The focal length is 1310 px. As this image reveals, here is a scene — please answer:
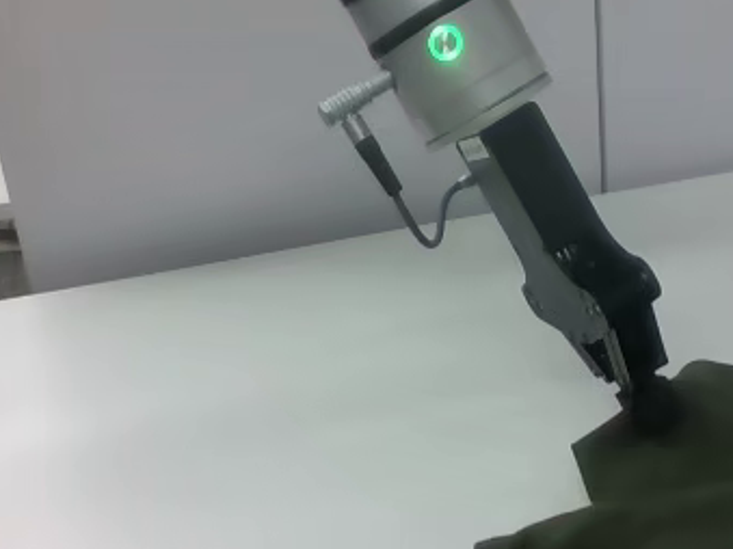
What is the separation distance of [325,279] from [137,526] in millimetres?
284

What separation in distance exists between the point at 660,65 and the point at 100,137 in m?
0.38

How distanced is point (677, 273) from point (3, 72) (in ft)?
1.42

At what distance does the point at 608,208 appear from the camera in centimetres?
87.9

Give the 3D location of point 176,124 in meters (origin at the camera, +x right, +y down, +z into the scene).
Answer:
(-0.124, -0.097, 0.863)

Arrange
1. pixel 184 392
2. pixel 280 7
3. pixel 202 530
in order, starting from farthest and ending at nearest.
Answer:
pixel 280 7, pixel 184 392, pixel 202 530

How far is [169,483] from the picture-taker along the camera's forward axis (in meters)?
0.60

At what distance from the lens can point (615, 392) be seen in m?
0.64

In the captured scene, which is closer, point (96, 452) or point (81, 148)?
point (96, 452)

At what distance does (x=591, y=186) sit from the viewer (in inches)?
36.21

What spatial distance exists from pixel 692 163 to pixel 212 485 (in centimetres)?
47.9

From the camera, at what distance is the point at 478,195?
2.962 ft

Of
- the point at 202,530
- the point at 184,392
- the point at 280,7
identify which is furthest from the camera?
the point at 280,7

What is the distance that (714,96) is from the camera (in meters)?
0.91

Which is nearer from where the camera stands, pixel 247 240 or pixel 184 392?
pixel 184 392

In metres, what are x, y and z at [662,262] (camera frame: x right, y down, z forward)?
(0.177, -0.007, 0.781)

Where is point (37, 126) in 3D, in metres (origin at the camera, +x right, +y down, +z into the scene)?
(-0.210, -0.094, 0.853)

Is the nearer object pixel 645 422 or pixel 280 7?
pixel 645 422

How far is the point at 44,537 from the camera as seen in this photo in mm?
572

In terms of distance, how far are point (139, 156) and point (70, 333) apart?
0.14m

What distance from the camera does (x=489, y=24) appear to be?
504mm

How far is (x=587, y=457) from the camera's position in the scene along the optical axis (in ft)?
1.86

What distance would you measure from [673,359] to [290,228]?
330mm
